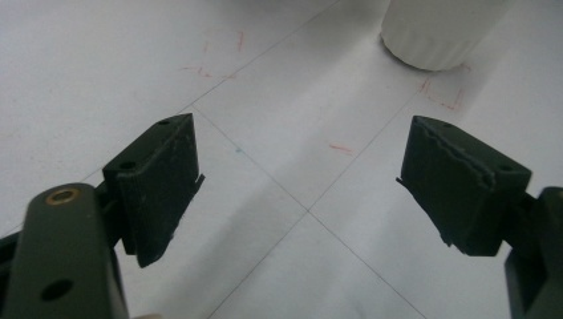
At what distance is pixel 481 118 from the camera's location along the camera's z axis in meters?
0.18

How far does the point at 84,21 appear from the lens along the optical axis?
0.20 m

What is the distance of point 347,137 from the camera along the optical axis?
0.17 metres

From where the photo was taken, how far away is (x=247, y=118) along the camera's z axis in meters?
0.17

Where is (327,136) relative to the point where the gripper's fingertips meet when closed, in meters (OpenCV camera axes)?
(0.022, -0.009, 0.061)

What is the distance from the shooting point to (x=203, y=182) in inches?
5.87

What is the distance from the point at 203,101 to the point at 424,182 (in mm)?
130

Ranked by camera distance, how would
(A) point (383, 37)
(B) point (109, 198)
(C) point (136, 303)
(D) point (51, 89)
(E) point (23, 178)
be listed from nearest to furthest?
(B) point (109, 198)
(C) point (136, 303)
(E) point (23, 178)
(D) point (51, 89)
(A) point (383, 37)

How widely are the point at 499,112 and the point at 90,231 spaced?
0.22 metres

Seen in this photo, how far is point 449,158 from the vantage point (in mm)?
77

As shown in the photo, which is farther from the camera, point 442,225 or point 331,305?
point 331,305

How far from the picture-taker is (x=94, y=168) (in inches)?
5.83

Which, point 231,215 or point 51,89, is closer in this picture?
point 231,215

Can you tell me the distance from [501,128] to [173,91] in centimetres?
20.4

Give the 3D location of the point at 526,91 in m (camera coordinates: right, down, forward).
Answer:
(0.166, -0.047, 0.194)

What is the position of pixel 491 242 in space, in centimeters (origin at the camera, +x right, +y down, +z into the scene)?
(5.3, 2.1, 7.2)

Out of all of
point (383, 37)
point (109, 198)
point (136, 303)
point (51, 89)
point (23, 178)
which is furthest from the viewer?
point (383, 37)

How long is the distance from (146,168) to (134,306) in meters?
0.08

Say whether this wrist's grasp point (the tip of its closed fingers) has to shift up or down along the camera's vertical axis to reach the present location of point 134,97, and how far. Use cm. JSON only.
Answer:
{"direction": "up", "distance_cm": 3.2}

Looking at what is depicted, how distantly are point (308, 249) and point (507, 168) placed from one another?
0.09m

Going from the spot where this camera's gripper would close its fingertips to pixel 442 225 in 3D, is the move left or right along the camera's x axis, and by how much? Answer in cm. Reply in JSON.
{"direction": "right", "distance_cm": 4.1}

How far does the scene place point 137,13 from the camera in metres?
0.20

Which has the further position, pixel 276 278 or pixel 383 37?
pixel 383 37

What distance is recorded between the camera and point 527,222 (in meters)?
0.06

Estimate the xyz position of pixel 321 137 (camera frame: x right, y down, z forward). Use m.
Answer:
(0.023, -0.013, 0.167)

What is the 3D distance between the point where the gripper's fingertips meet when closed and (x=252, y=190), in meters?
0.05

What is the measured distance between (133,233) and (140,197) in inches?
0.43
